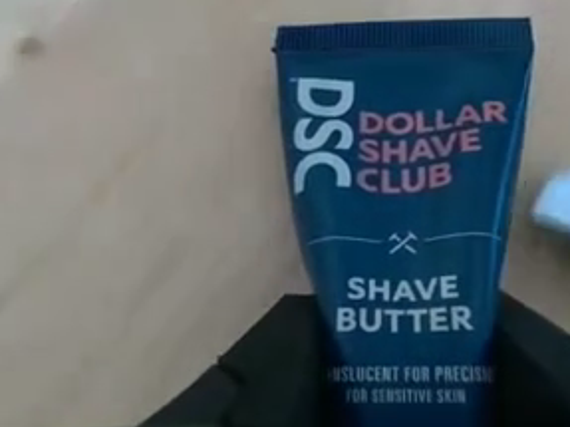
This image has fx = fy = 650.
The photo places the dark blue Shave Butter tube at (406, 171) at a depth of 3.7 inches.
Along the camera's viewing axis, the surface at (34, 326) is 4.9 inches out.
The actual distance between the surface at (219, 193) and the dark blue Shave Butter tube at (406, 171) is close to 1.9 inches.
